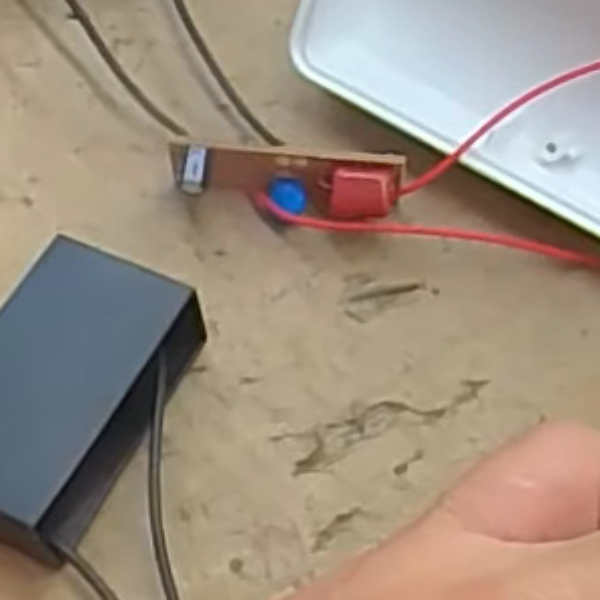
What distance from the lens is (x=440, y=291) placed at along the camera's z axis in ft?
0.717

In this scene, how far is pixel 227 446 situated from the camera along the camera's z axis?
202 millimetres

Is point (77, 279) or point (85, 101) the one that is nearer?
point (77, 279)

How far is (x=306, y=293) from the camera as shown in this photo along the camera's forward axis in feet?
0.715

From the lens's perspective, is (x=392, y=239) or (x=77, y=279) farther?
(x=392, y=239)

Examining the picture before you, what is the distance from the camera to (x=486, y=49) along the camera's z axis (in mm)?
236

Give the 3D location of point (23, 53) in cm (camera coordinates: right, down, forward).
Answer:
(-6.0, -5.4, 24.8)

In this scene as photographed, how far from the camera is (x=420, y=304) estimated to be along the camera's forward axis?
0.218 m

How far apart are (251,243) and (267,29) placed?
54 mm

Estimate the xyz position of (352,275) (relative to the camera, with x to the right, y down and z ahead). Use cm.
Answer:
(1.0, -0.5, 22.0)

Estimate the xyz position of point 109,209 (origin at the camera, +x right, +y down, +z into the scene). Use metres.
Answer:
(-0.038, -0.018, 0.228)

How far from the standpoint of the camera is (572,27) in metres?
0.228

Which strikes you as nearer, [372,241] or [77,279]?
[77,279]

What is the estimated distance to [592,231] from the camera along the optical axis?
21.2 centimetres

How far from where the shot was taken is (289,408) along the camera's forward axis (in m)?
0.207

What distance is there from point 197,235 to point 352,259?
0.031 meters

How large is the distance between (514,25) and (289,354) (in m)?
0.083

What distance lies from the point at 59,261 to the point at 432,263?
71mm

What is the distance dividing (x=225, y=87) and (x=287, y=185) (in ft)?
0.112

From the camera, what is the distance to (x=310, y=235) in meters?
0.223

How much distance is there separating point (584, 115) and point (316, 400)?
0.079 metres
